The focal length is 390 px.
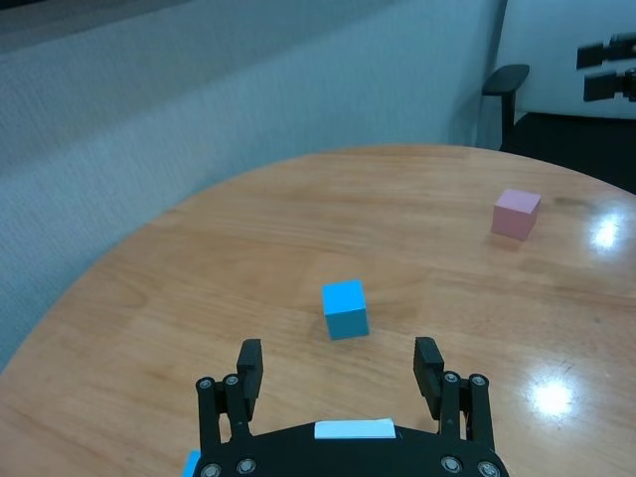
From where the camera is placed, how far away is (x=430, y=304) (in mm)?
306

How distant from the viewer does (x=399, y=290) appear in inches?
12.71

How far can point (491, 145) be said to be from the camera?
1.35 m

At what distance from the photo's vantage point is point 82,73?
15.14 inches

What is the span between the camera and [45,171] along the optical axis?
383 mm

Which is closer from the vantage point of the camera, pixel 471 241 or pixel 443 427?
pixel 443 427

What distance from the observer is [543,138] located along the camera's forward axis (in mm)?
1102

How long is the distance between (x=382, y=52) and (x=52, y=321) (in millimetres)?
715

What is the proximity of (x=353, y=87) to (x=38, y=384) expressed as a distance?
653 mm

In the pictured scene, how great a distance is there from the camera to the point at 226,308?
0.34 metres

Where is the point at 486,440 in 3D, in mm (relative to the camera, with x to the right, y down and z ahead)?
(52, 60, 117)

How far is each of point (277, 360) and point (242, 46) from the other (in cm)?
42.3

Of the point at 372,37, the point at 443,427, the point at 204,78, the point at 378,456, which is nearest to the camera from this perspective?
the point at 378,456

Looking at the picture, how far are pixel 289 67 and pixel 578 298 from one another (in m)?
0.49

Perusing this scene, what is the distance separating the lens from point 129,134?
1.434 feet

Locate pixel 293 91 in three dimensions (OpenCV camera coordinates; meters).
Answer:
(-0.031, -0.238, 0.613)

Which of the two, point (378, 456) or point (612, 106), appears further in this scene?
point (612, 106)

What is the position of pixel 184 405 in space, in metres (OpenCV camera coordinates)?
(-0.091, 0.115, 0.273)

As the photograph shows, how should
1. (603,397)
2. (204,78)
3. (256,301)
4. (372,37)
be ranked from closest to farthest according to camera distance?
(603,397) → (256,301) → (204,78) → (372,37)

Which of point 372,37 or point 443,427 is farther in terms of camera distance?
point 372,37

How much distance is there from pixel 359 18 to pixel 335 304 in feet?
1.97

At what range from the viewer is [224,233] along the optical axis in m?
0.44

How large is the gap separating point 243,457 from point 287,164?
0.47m
